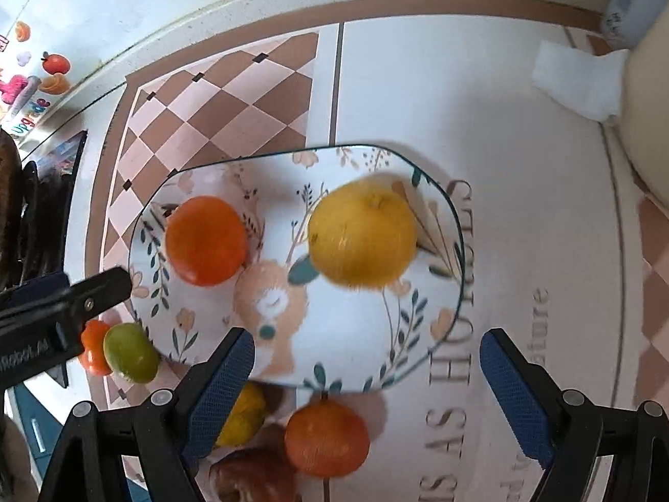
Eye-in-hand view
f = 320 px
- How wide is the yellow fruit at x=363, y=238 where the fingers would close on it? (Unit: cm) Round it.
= 6
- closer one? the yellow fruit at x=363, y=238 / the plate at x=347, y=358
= yellow fruit
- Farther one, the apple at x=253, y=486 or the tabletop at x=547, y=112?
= tabletop
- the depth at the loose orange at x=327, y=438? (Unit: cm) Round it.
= 16
